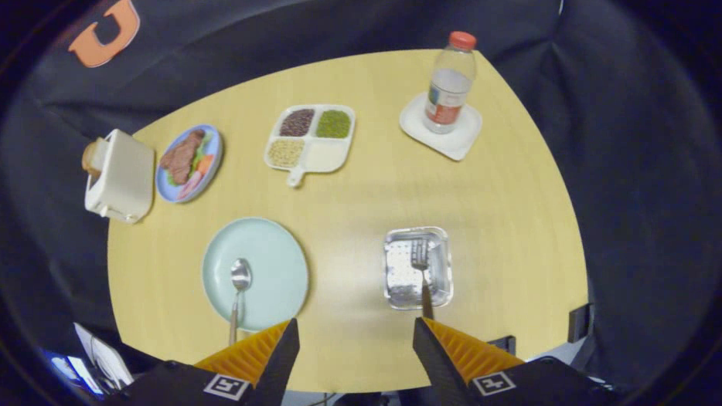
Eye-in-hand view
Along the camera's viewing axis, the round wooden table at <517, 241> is 342 mm out.
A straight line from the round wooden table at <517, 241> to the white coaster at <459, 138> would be 230 mm long.
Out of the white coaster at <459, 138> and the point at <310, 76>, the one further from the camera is the point at <310, 76>.
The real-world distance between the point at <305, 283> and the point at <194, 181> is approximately 334 mm.
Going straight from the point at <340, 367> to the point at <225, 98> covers 755 mm.
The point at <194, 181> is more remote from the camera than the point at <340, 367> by 130 mm.
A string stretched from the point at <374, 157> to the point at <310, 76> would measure 328 mm.
